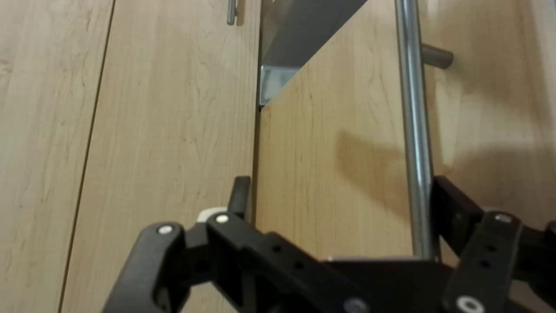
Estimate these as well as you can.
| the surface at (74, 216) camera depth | 463 millimetres |
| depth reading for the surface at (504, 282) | 78 millimetres |
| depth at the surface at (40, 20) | 556 millimetres |
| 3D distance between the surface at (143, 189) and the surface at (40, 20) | 368 millimetres |
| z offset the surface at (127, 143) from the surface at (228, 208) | 366 millimetres |
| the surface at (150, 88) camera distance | 516 millimetres |
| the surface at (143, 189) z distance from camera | 471 millimetres |
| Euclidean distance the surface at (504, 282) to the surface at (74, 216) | 525 millimetres |
